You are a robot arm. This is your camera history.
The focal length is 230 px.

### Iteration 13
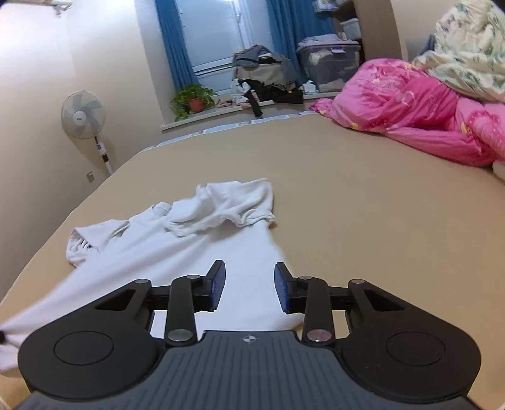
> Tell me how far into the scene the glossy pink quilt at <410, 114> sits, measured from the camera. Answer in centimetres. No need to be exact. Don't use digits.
Sixty-eight centimetres
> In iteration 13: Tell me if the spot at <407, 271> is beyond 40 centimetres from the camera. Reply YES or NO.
NO
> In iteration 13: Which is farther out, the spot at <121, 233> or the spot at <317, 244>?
The spot at <121, 233>

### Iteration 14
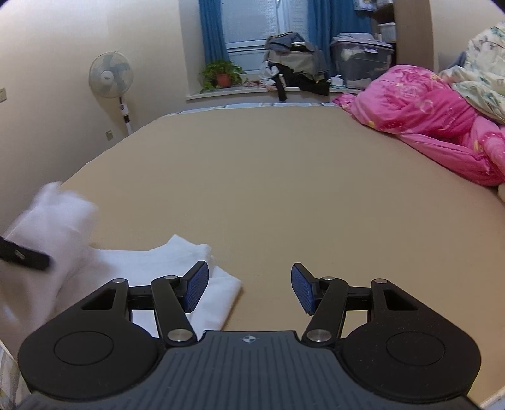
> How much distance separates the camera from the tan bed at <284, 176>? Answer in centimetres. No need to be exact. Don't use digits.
Fifty-seven centimetres
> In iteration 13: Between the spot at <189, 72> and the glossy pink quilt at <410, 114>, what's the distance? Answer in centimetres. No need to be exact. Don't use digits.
Two hundred twenty-five centimetres
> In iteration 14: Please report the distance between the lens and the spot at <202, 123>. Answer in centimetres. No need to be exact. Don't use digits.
One hundred ten centimetres
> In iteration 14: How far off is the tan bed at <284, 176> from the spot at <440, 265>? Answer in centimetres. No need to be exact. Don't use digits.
Forty centimetres
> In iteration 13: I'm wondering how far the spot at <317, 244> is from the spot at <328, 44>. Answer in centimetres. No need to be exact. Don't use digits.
One hundred ninety-five centimetres
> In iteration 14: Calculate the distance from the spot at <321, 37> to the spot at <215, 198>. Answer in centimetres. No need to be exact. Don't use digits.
Two hundred thirty-seven centimetres
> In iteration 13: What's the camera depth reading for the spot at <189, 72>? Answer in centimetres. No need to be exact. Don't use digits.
Two hundred sixteen centimetres
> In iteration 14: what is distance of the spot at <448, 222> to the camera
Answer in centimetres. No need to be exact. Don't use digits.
Thirty-seven centimetres
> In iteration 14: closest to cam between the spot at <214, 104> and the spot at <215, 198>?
The spot at <215, 198>
